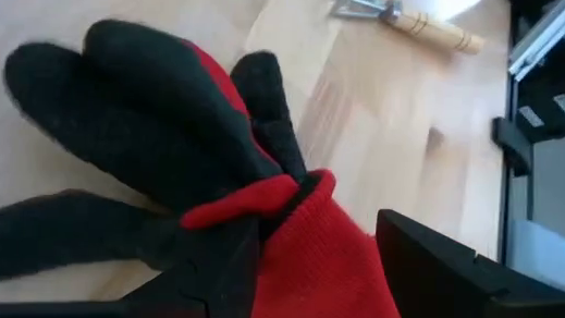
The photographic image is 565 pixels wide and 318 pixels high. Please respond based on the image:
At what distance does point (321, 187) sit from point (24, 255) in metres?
0.085

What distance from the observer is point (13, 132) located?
114 mm

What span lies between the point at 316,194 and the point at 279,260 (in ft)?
0.066

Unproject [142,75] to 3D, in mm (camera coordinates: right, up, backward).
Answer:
(-38, 22, -95)

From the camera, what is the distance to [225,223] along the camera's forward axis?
95 millimetres

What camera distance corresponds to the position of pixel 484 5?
13.97 inches

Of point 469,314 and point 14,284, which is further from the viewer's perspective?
point 14,284

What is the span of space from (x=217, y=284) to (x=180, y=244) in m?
0.034

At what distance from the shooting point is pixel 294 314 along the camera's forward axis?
0.325ft

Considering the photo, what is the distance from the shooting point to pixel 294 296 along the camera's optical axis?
97mm

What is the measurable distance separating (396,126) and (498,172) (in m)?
0.120

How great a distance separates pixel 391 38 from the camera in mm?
248

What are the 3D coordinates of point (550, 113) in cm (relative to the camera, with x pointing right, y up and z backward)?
(37.2, 6.3, -48.5)

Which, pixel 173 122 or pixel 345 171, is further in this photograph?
pixel 345 171

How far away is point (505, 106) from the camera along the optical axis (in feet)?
1.051

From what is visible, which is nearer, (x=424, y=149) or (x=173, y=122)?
(x=173, y=122)

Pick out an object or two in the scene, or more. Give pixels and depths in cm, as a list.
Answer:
- red cuff [306, 233]: 9.3 cm

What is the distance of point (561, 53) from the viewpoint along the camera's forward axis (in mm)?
428
